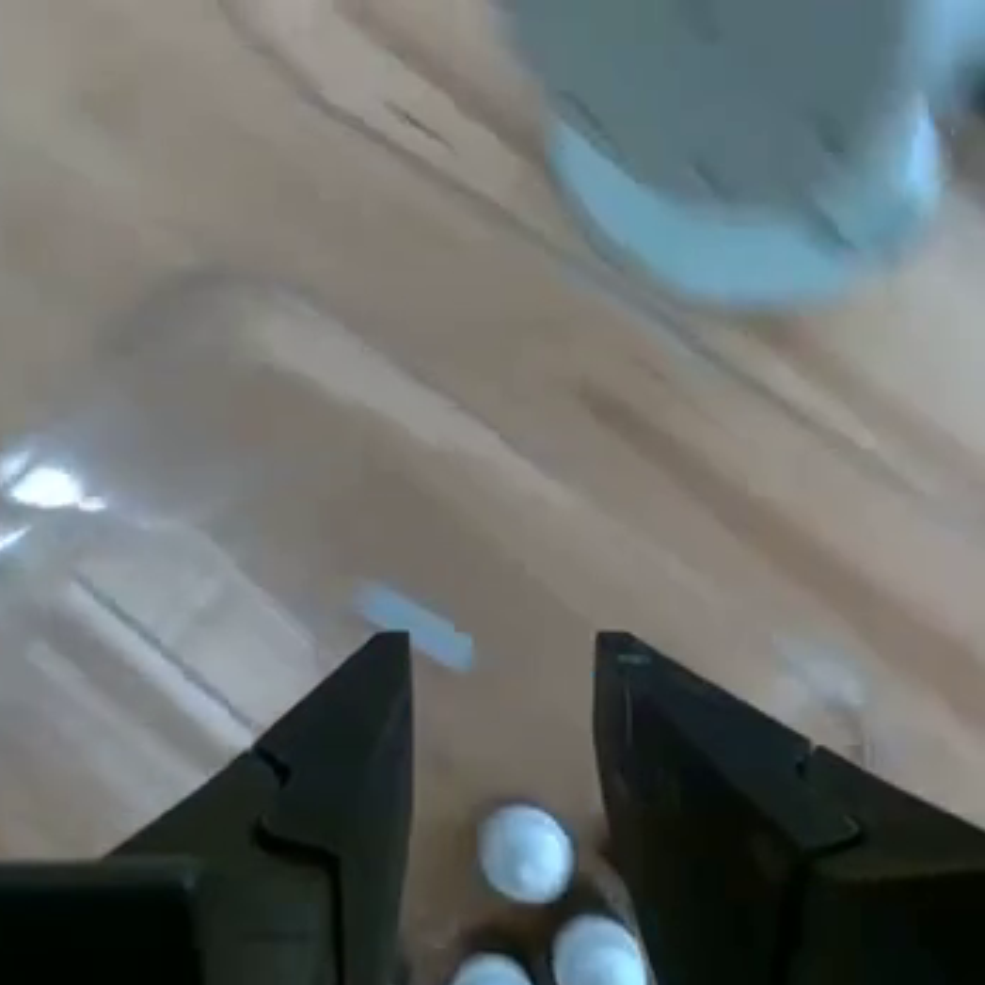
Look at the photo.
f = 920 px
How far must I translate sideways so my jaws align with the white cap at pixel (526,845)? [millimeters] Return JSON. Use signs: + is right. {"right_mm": 13}
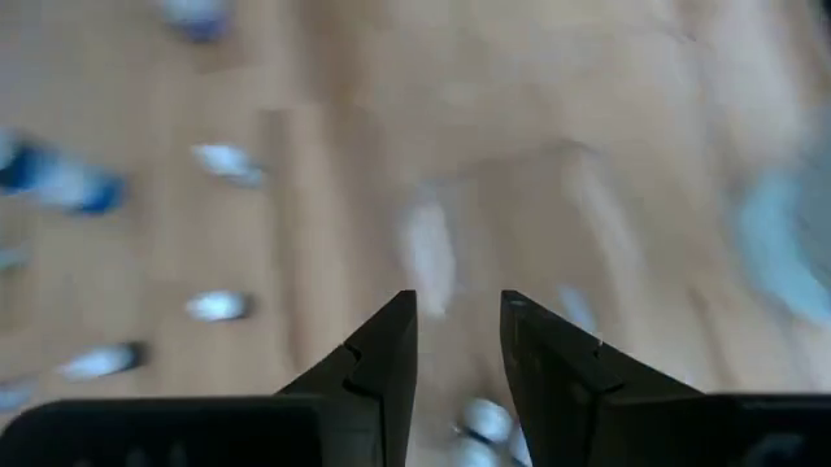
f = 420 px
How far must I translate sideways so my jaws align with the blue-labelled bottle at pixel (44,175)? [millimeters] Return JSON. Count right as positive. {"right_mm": -237}
